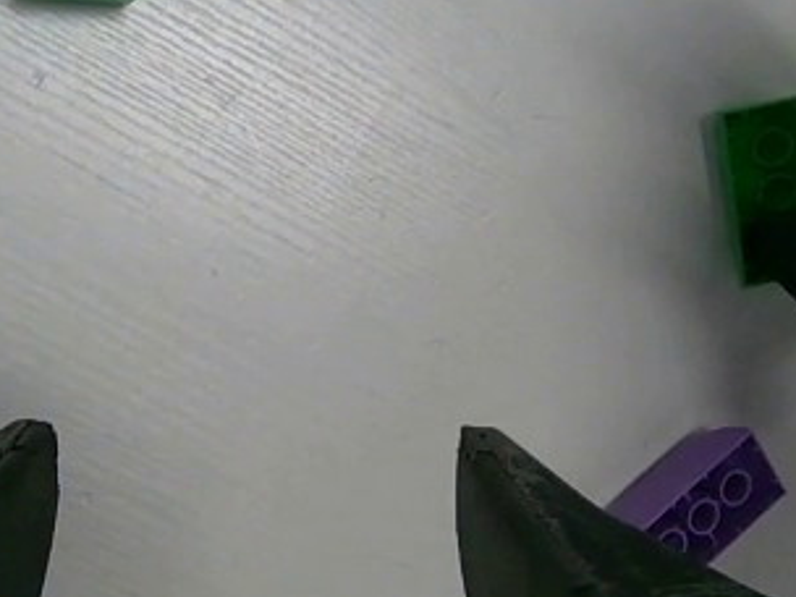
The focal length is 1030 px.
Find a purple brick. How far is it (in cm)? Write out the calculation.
Position in the image: (713, 485)
Edge pixels: (665, 456), (737, 536)
Size in pixels = √((737 − 665)² + (536 − 456)²) = 108 px
Real size ≈ 3.8 cm
Depth = focal length × real size / size in pixels = 1030 × 3.8 / 108 = 36.2 cm
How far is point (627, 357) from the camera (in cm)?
36.4
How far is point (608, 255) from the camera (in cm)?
35.6
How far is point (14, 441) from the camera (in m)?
0.14
